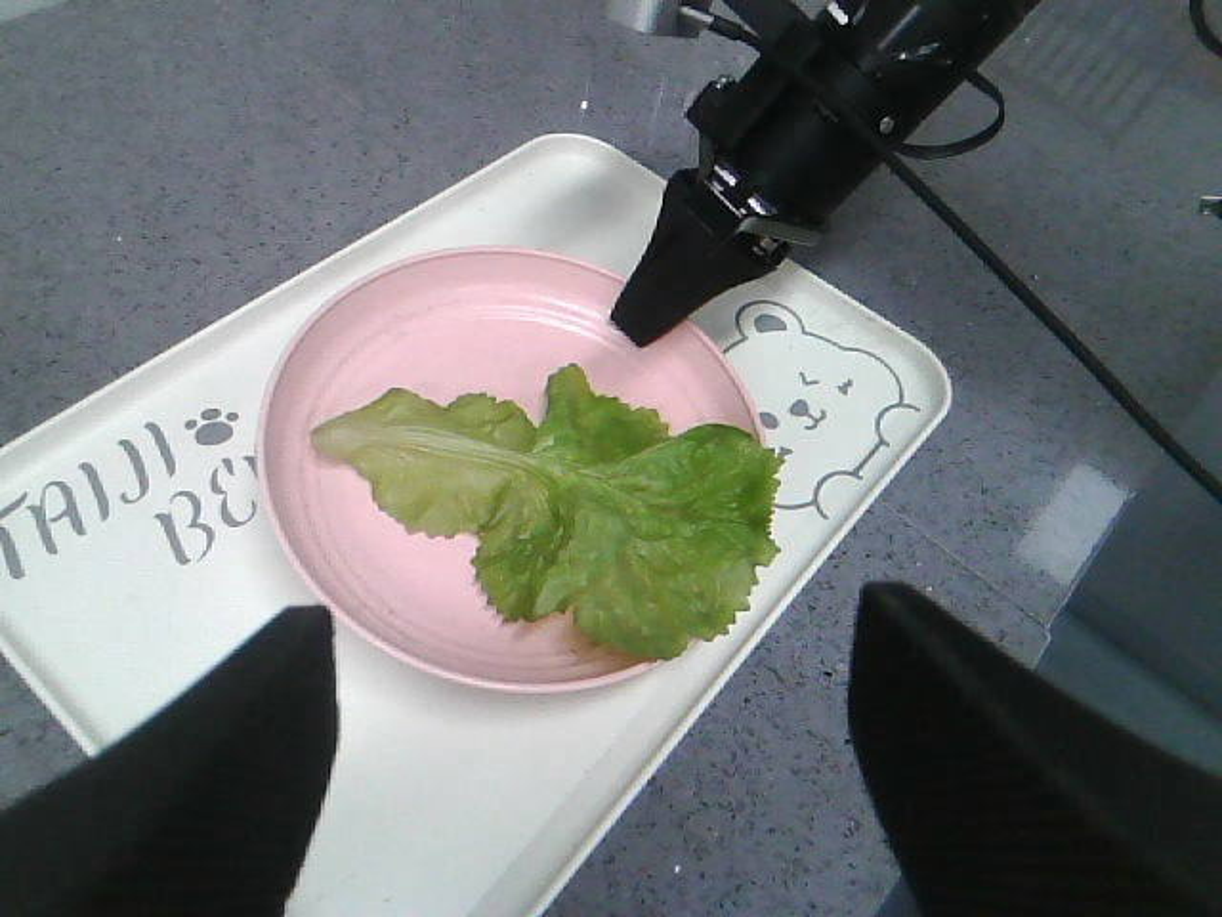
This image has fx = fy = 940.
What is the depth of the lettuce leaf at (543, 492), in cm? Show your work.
Actual size ≈ 17.2 cm
Endpoints: (344, 415), (755, 575)
Size in pixels = √((755 − 344)² + (575 − 415)²) = 441 px
Depth = focal length × actual size / size in pixels = 940 × 17.2 / 441 = 36.7 cm
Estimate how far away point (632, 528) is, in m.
0.35
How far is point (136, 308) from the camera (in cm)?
44.0
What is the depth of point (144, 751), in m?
0.08
